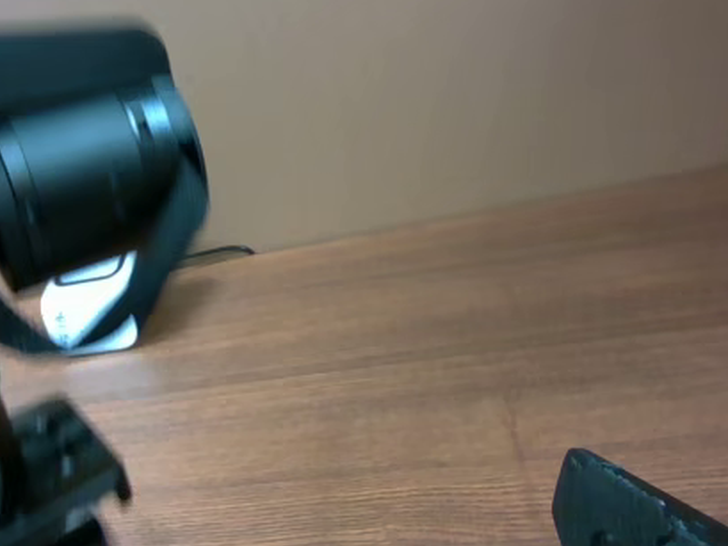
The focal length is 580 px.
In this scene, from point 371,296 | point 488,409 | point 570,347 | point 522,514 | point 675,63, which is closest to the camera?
point 522,514

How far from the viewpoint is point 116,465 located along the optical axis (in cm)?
16.9

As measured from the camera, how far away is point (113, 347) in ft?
1.652

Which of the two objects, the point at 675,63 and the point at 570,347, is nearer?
the point at 570,347

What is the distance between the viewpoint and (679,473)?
0.307 meters

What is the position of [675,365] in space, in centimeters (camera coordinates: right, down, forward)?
(18.3, 5.5, 37.5)

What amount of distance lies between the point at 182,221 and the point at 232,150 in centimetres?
45.4

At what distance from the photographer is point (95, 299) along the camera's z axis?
480 millimetres

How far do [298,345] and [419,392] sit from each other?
0.114 m

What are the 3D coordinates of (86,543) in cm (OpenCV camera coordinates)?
(-8.1, 7.9, 15.8)

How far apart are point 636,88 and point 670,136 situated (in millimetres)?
63

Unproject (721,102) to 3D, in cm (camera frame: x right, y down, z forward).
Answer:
(33.0, -16.0, 58.8)

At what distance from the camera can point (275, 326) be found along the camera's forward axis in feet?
1.617

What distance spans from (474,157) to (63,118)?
20.12 inches

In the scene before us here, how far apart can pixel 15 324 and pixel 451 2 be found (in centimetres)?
49.7

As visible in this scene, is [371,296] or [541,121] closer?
[371,296]

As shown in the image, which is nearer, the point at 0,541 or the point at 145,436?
the point at 0,541

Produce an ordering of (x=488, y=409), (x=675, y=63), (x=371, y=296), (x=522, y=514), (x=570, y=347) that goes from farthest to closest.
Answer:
1. (x=675, y=63)
2. (x=371, y=296)
3. (x=570, y=347)
4. (x=488, y=409)
5. (x=522, y=514)

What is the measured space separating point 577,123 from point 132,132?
0.534m

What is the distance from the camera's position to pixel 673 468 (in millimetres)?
310

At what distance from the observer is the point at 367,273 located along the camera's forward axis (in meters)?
0.549

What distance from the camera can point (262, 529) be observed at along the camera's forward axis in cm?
30.9

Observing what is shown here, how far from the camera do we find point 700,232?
0.511m
